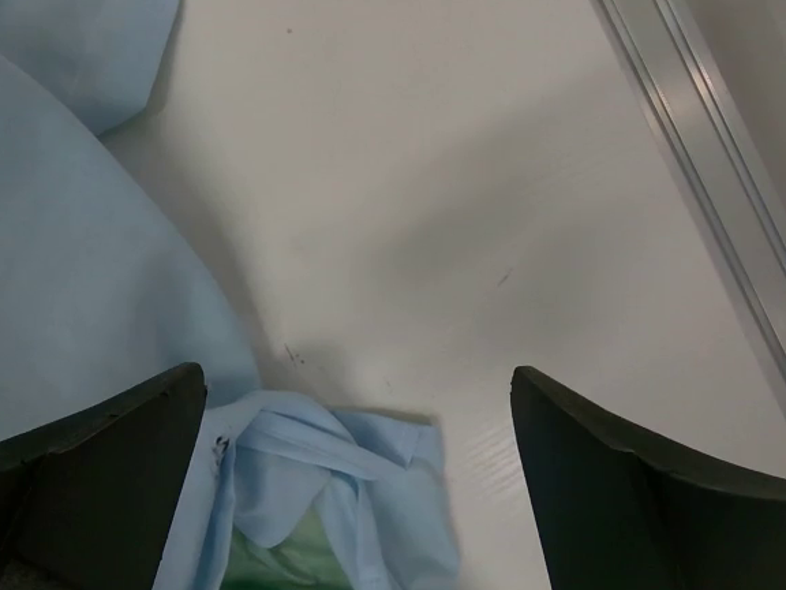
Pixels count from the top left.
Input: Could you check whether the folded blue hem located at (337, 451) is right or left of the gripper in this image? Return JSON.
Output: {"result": "left"}
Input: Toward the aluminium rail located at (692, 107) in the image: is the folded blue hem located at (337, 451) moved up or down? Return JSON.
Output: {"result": "up"}
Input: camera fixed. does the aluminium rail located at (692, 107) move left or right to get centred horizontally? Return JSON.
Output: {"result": "left"}
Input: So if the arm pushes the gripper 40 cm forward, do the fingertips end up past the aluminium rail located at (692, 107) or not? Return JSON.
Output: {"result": true}
